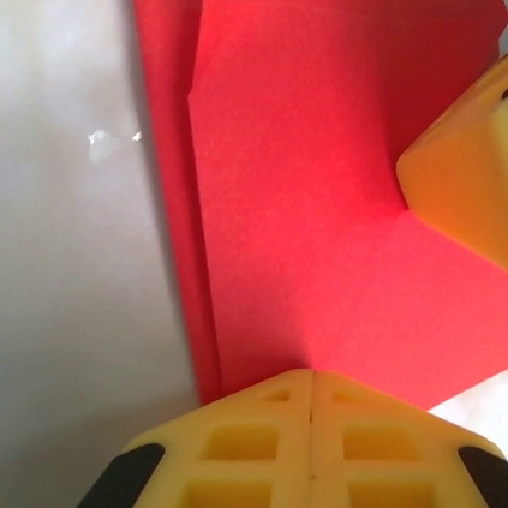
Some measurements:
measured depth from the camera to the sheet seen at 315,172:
9 cm
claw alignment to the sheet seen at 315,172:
Right: 0 cm, up: 4 cm
